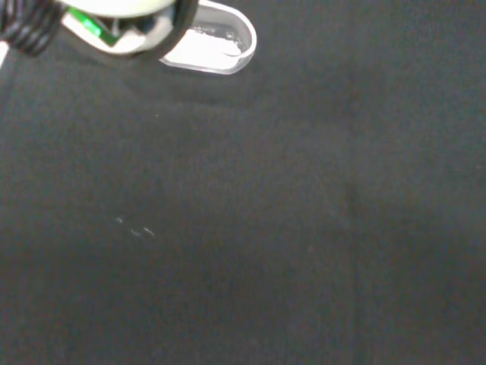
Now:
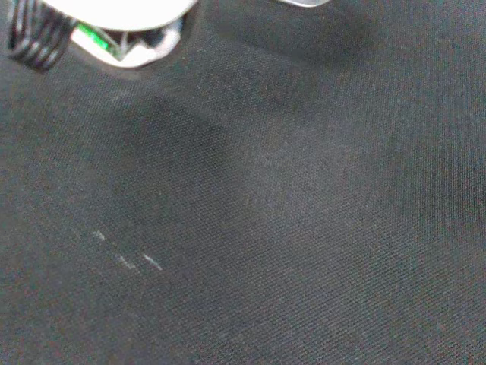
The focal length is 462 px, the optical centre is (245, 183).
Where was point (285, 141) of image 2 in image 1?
[222, 155]
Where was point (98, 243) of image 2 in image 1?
[118, 224]
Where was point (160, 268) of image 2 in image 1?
[153, 235]
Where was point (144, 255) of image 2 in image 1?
[144, 228]
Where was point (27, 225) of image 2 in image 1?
[80, 219]
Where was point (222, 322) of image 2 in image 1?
[190, 259]
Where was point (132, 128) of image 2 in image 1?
[131, 159]
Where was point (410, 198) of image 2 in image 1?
[298, 180]
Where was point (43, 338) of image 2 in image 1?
[96, 275]
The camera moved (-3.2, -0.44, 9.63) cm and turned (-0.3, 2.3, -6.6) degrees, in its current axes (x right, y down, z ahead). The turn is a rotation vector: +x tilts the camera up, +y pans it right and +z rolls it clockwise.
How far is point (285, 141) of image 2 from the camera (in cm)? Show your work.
Match in image 1: (222, 155)
Lens distortion: small
Without the rotation = (222, 155) rotated by (0.3, -2.3, 6.6) degrees = (207, 149)
Shift in x = 207 - 285 = -78 px
Pixels from centre = 207 - 245 = -38 px
Depth = (focal length * move right - pixels from centre * move ahead) / shift = (462 * (-3.2) - (-38) * 9.63) / (-78) = (-1478.4 - (-365.94)) / (-78) = -1112.46 / (-78) = 14.3 cm
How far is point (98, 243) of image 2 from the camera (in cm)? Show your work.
Match in image 1: (118, 224)
Lens distortion: small
Without the rotation = (118, 224) rotated by (0.3, -2.3, 6.6) degrees = (94, 206)
Shift in y = 206 - 243 = -37 px
Pixels from centre = 206 - 183 = 23 px
Depth = (focal length * move down - pixels from centre * move ahead) / shift = (462 * (-0.44) - 23 * 9.63) / (-37) = (-203.28 - 221.49) / (-37) = -424.77 / (-37) = 11.5 cm
